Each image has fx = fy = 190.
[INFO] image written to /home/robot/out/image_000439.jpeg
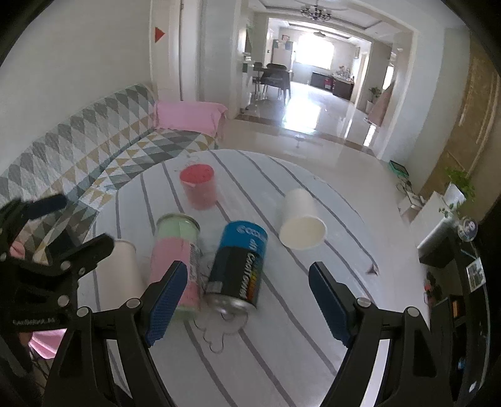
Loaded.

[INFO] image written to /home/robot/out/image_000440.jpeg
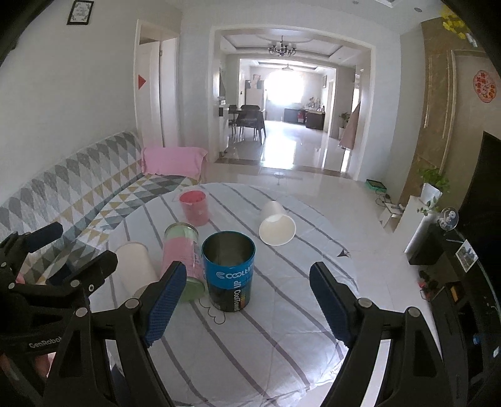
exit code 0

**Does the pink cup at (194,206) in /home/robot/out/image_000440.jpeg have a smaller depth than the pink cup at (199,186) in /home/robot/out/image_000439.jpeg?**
No.

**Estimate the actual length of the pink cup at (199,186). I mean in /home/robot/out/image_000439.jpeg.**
Approximately 0.083 m.

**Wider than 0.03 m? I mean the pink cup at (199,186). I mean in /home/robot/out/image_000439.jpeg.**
Yes.

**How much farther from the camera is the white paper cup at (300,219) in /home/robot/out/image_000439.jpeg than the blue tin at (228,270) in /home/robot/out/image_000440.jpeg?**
0.056 m.

